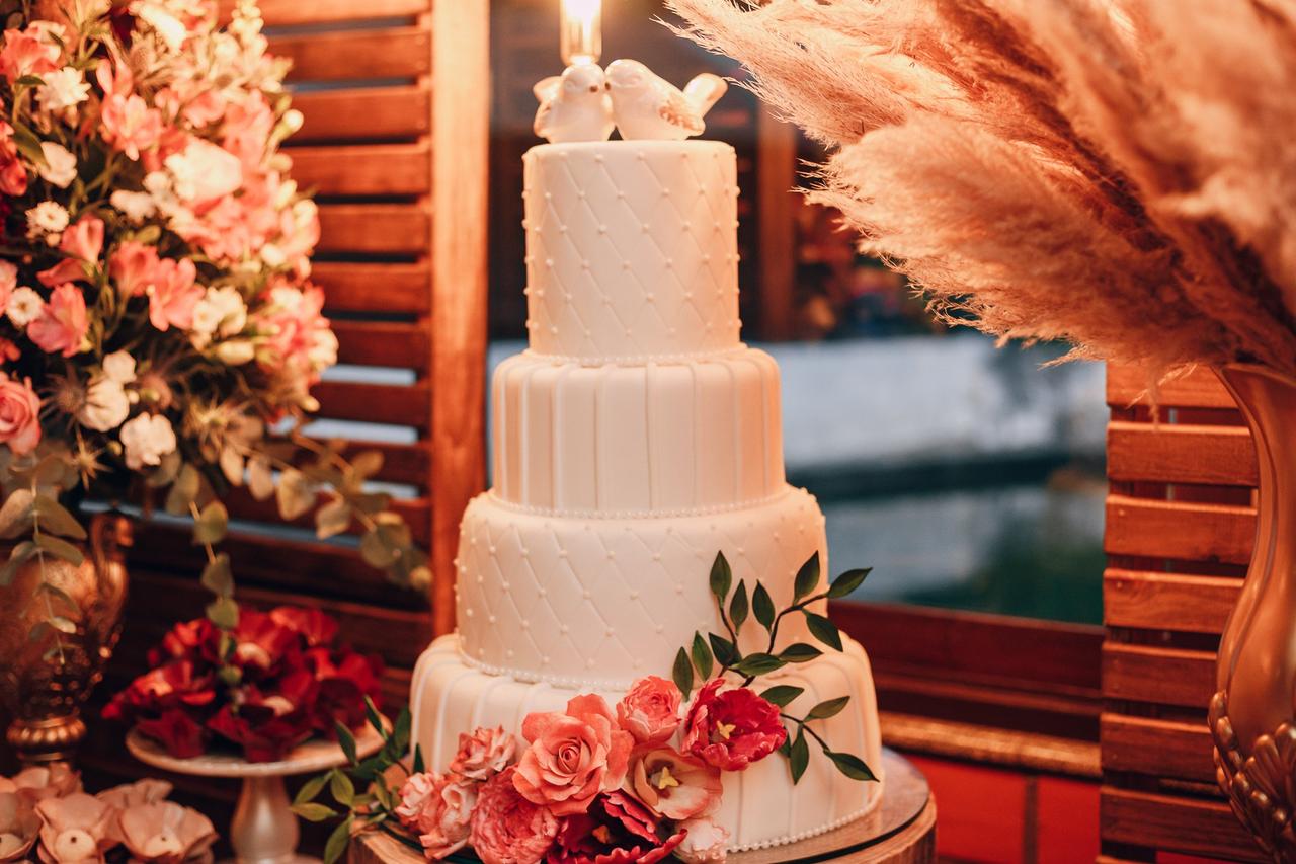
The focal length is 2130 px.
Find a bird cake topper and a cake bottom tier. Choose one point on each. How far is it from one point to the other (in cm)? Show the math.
Bird cake topper: at (623, 104), depth ≈ 153.2 cm
Cake bottom tier: at (744, 794), depth ≈ 148.3 cm
Difference in the image plane ≈ 49.6 cm
Depth difference = 153.2 − 148.3 = 4.9 cm
Straight-line distance = √(difference in the image plane² + depth difference²) = √(49.6² + 4.9²) = 49.8 cm
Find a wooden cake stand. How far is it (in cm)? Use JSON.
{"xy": [847, 842], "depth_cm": 149.2}
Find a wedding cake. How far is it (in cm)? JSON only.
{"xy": [635, 477], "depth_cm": 151.5}
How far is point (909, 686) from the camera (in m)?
2.145
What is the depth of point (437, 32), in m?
1.981
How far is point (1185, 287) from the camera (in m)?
1.191
